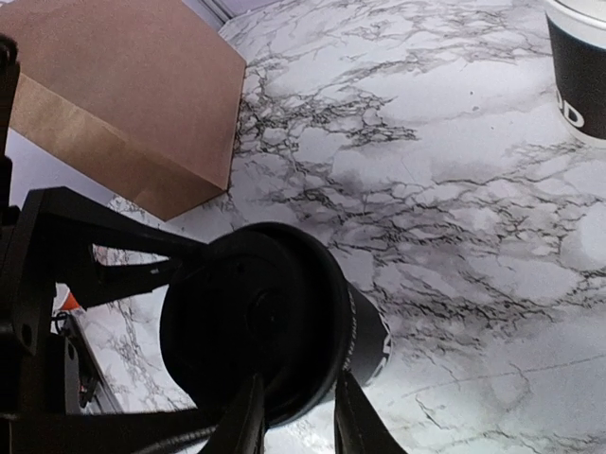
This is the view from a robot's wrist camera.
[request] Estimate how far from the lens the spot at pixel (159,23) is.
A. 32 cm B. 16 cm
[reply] A
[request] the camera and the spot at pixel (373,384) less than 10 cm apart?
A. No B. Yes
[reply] A
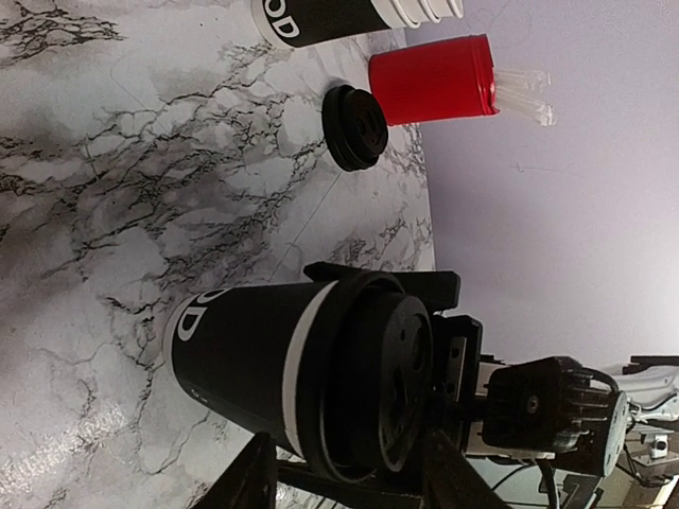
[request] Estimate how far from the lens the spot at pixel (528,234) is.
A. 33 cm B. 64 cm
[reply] B
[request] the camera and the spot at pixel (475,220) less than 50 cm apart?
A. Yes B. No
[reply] B
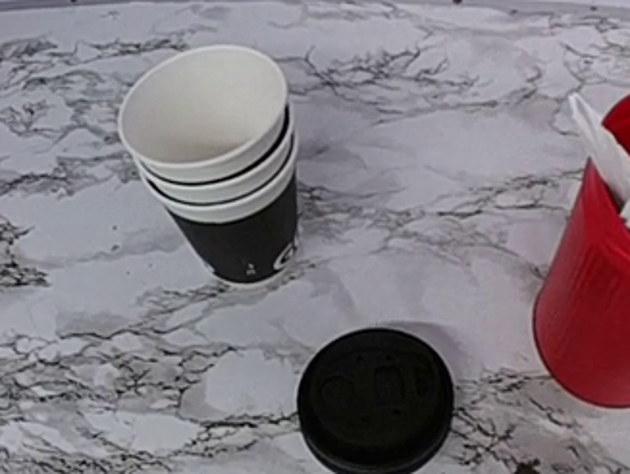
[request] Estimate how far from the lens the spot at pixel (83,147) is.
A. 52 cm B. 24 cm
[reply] A
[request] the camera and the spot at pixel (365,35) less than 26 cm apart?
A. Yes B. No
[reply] B
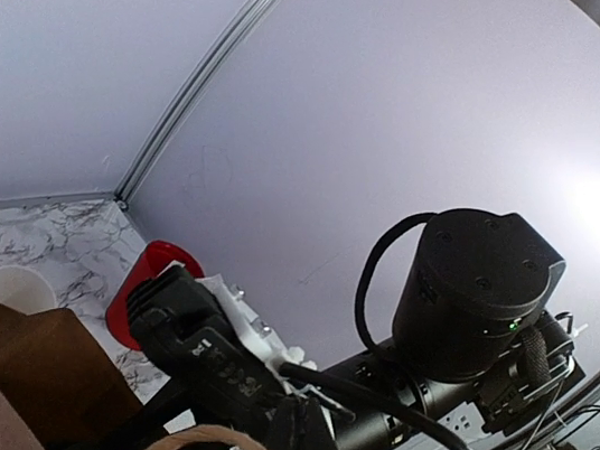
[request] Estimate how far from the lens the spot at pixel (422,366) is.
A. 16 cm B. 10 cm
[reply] A
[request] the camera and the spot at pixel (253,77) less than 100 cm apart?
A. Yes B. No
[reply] A
